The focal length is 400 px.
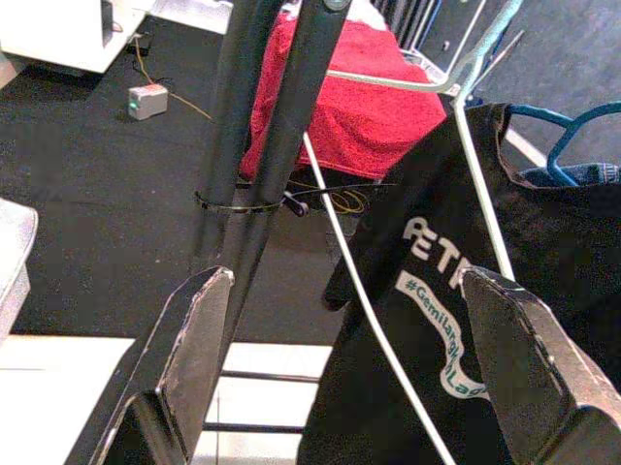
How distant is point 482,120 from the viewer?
1.110 ft

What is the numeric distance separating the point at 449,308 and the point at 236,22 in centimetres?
32.9

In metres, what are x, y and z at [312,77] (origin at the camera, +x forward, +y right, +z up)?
(0.170, 0.000, 0.067)

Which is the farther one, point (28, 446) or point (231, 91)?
point (28, 446)

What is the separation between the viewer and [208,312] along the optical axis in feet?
0.29

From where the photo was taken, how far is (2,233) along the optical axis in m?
0.55

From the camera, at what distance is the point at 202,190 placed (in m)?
0.21

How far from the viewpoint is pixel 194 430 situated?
81mm

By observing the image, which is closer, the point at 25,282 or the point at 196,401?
the point at 196,401

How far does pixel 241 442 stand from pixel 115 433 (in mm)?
836

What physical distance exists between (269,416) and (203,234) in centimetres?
73.6

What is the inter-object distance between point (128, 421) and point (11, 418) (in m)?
0.87

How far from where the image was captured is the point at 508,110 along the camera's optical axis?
32.5 cm

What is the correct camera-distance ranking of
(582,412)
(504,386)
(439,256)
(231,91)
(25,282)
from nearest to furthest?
(582,412), (504,386), (231,91), (439,256), (25,282)

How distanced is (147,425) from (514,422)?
0.07 m

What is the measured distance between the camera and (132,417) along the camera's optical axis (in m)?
0.06

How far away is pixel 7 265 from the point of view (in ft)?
1.75

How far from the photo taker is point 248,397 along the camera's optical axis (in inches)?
33.66

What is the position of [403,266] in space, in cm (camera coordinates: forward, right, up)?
(44.4, 10.1, -3.9)

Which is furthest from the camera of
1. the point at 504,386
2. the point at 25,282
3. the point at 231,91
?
the point at 25,282

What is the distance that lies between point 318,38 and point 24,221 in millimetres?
619

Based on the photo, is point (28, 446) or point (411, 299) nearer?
point (411, 299)

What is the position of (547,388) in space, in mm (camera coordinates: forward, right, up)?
(70, 42, -28)
